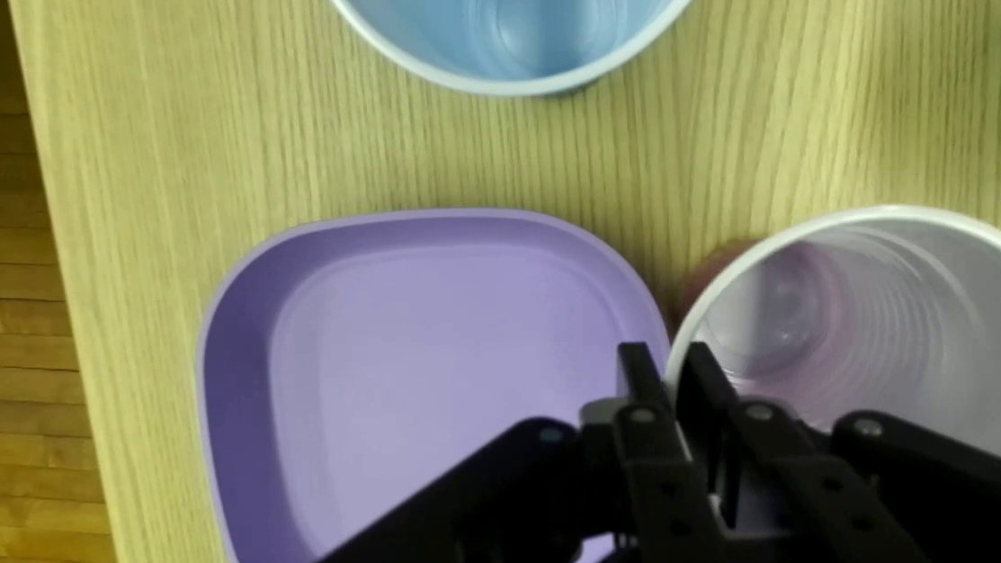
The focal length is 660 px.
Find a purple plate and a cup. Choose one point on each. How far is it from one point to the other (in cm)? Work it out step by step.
Purple plate: pixel (414, 326), depth ≈ 27.4 cm
Cup: pixel (505, 48), depth ≈ 25.8 cm
Gap across the image ≈ 11.6 cm
Depth gap = 27.4 − 25.8 = 1.6 cm
Total distance = √(gap across the image² + depth gap²) = √(11.6² + 1.6²) = 11.7 cm
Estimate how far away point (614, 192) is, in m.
0.26
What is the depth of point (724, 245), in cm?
25.8
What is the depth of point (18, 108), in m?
1.05
